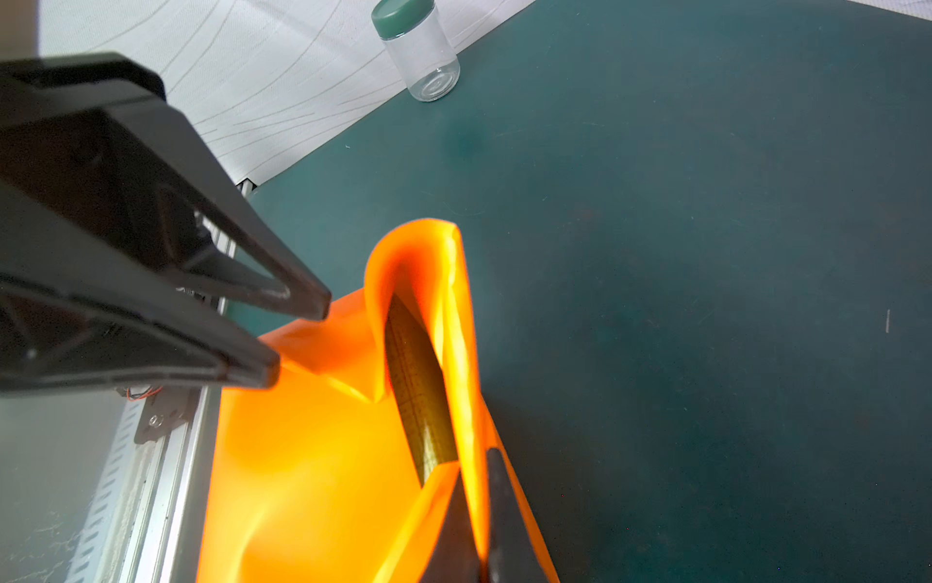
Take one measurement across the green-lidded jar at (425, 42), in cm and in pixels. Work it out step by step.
Actual size ≈ 7.6 cm
Endpoints: (391, 57), (444, 34)
Size in the image = √((444 - 391)² + (57 - 34)²) = 58 px
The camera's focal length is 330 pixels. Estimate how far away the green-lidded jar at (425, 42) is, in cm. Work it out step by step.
Distance = focal length × actual size / size in the image = 330 × 7.6 / 58 = 43.2 cm
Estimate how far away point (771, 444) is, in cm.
17.0
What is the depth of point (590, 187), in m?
0.297
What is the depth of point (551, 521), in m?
0.188
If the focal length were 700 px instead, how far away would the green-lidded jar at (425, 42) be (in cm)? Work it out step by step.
Distance = focal length × actual size / size in the image = 700 × 7.6 / 58 = 91.7 cm
